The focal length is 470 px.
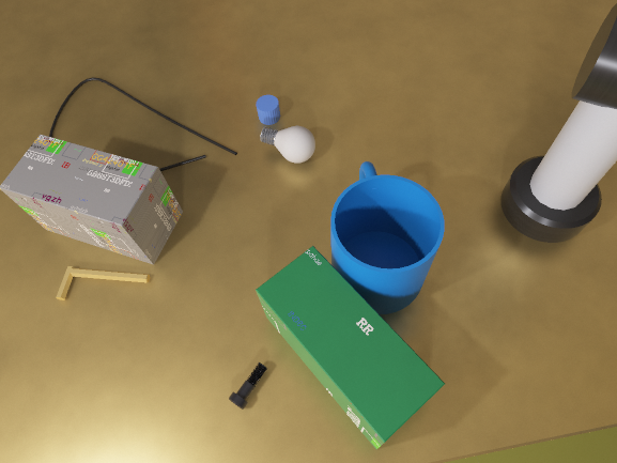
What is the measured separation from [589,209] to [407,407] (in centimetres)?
25.1

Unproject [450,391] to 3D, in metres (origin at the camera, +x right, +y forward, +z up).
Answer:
(0.116, 0.379, -0.131)

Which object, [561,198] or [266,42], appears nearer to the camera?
[561,198]

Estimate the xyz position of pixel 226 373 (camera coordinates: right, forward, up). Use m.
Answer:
(-0.070, 0.396, -0.121)

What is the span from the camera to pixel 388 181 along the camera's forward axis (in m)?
0.375

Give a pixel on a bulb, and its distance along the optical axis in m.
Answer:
[291,142], 0.468 m

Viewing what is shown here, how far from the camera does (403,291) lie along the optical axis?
371 millimetres

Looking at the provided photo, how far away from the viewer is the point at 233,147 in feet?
1.684

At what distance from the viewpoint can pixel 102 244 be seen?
1.471ft

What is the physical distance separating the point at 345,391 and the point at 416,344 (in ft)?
0.347

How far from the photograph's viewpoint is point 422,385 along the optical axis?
317mm

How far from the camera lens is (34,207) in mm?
422

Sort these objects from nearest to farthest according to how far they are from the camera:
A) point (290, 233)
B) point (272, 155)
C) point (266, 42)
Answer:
point (290, 233)
point (272, 155)
point (266, 42)

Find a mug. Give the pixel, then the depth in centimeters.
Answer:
(385, 237), 44.5 centimeters

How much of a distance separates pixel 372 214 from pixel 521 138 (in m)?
0.204

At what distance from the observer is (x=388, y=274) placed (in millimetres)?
335

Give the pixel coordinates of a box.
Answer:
(348, 345)

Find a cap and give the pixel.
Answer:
[268, 109]

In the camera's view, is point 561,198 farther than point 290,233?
No

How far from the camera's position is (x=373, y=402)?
31.4 cm

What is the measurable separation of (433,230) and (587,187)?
13.6 centimetres
